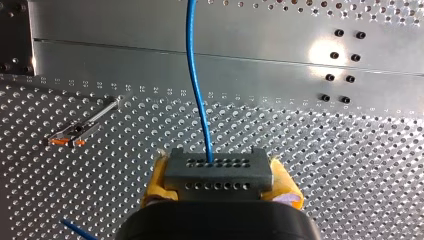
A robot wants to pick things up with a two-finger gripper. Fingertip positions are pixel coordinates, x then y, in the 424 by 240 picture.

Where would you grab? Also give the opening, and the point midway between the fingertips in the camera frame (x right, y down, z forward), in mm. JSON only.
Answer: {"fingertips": [[52, 127], [100, 138]], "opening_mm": 49, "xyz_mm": [-143, 5, 317]}

